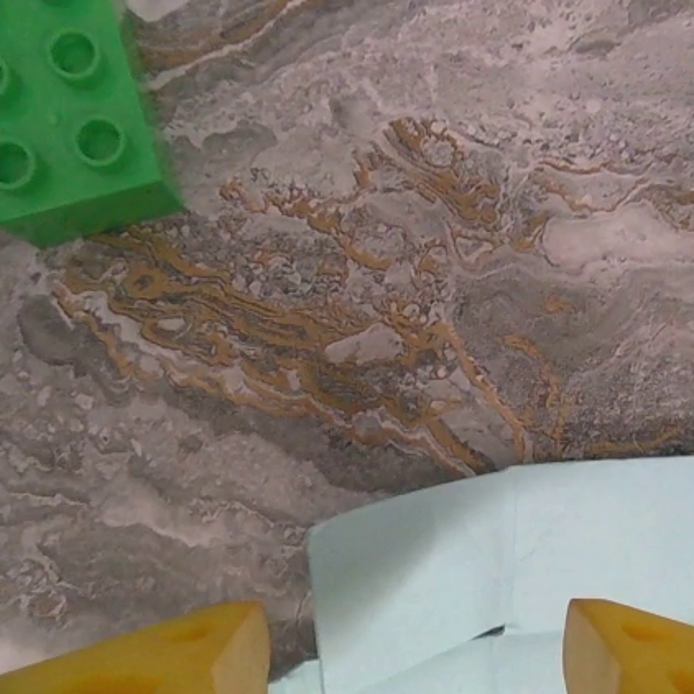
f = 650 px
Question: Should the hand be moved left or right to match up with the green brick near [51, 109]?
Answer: left

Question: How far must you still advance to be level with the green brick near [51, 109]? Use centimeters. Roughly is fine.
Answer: 6 cm

